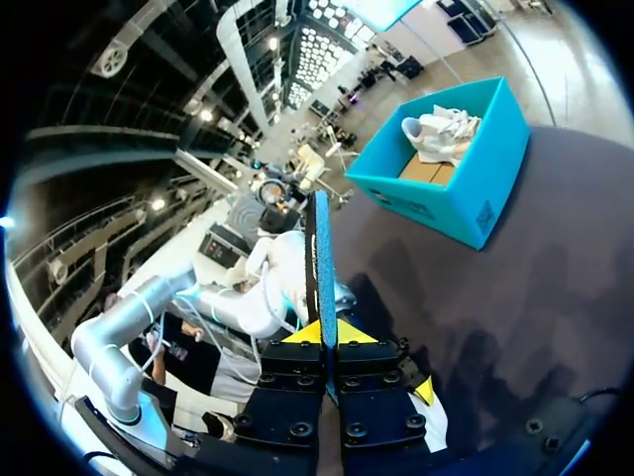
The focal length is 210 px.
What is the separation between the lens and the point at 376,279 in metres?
0.444

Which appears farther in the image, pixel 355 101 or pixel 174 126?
pixel 355 101

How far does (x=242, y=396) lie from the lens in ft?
3.479

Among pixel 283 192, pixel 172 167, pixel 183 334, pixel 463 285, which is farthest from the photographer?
pixel 172 167

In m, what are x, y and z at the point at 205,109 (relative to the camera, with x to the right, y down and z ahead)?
(-3.944, -4.227, 4.674)

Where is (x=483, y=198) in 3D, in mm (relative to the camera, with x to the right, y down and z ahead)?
(217, -64, 233)

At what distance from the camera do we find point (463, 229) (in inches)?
10.46

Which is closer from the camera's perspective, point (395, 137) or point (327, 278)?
point (327, 278)

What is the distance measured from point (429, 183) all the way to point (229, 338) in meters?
2.654

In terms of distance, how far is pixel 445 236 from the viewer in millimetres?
349

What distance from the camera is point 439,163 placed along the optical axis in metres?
0.446

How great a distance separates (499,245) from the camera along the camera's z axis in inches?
9.58

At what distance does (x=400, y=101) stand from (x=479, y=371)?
14.551ft

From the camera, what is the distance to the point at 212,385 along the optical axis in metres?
0.974

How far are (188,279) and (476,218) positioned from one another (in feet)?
2.317

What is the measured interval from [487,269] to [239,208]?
311.1 centimetres

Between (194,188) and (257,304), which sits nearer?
(257,304)

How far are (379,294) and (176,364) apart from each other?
1.290 meters

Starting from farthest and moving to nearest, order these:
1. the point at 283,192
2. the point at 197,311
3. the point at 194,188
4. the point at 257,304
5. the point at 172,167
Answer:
1. the point at 194,188
2. the point at 172,167
3. the point at 283,192
4. the point at 197,311
5. the point at 257,304

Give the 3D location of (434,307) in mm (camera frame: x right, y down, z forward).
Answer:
(166, 102, 294)

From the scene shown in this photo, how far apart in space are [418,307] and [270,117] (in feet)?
25.791

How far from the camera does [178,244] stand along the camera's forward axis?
13.063ft

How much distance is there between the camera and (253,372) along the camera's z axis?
3.490 feet
